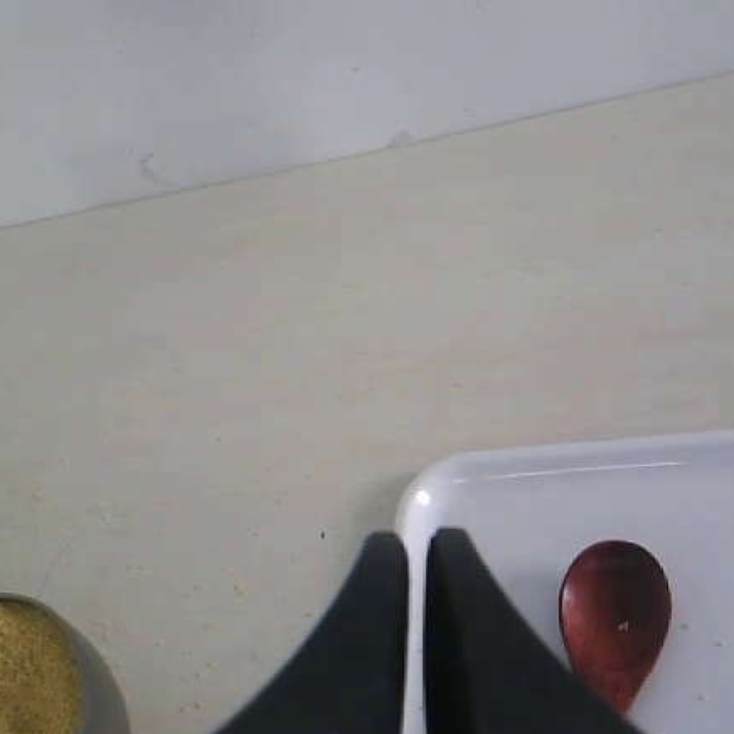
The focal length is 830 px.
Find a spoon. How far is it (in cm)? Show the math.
Pixel: (616, 615)
Opposite edges: (559, 593), (663, 645)
Apparent size = √((663 − 559)² + (645 − 593)²) = 116 px
Actual size ≈ 4.1 cm
Depth = focal length × actual size ÷ apparent size = 830 × 4.1 ÷ 116 = 29.3 cm
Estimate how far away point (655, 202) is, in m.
0.49
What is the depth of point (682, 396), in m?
0.39
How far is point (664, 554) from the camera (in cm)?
33.7
